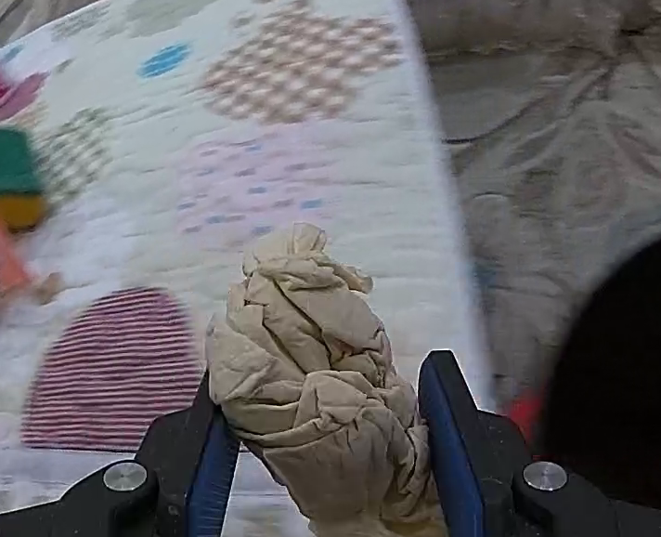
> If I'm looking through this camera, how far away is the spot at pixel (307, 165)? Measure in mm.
281 mm
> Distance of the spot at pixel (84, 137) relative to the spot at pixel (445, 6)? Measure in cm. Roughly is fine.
82 cm
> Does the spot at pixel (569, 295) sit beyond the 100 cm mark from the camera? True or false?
false
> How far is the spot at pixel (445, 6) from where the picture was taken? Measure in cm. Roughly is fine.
97 cm
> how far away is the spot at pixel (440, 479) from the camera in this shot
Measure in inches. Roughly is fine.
4 in
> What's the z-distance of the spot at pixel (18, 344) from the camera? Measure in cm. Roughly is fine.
27 cm
